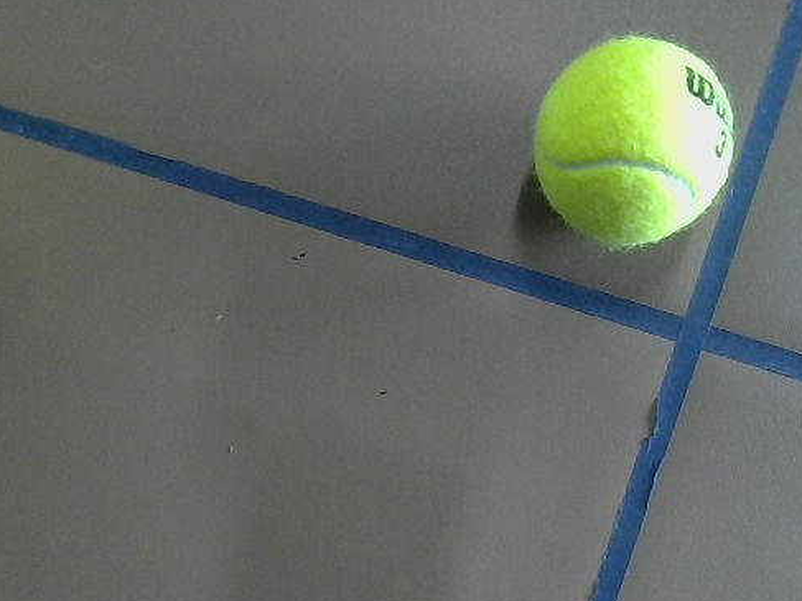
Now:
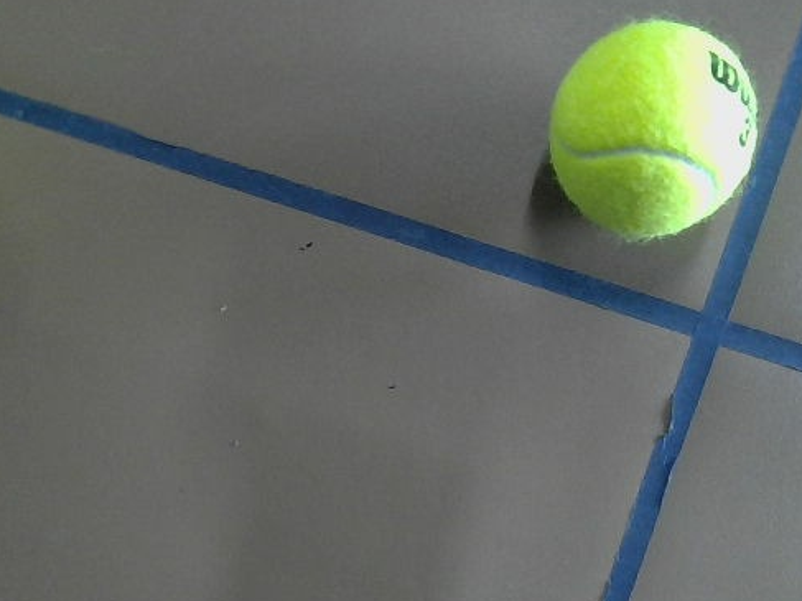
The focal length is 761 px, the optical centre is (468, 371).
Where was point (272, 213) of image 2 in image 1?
[266, 224]
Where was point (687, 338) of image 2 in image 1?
[670, 343]
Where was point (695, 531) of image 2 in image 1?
[681, 531]
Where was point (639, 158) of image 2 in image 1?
[619, 170]
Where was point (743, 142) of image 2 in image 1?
[719, 153]
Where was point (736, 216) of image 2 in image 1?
[717, 224]
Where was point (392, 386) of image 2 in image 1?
[384, 391]
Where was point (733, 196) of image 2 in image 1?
[712, 205]
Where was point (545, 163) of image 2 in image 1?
[530, 175]
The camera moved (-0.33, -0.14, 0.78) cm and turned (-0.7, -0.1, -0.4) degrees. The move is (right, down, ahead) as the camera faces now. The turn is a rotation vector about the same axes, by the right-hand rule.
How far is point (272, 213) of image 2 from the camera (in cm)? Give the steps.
Match in image 1: (266, 224)
Lens distortion: small
Corrected for the turn = (266, 224) rotated by (0.7, 0.1, 0.4) degrees = (268, 213)
Disparity in x = 268 - 272 = -4 px, too small to triangulate
Depth by eye ≈ 30.3 cm
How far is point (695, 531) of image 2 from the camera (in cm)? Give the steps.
Match in image 1: (681, 531)
Lens distortion: small
Corrected for the turn = (681, 531) rotated by (0.7, 0.1, 0.4) degrees = (681, 523)
Disparity in x = 681 - 695 = -14 px
Pixels from centre = 681 - 468 = 213 px
Depth = (focal length * move right - pixels from centre * move ahead) / disparity = (761 * (-0.33) - 213 * 0.78) / (-14) = (-251.13 - 166.14) / (-14) = -417.27 / (-14) = 29.8 cm
